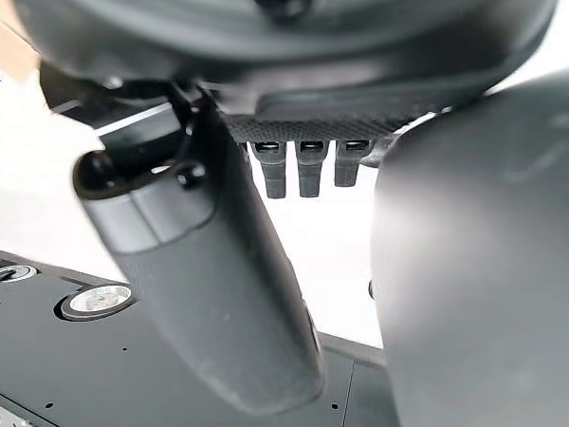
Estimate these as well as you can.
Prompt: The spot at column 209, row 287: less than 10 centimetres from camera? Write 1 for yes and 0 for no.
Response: 1

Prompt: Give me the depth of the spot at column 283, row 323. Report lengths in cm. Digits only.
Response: 7.5

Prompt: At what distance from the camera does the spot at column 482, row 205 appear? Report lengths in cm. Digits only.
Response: 8.6

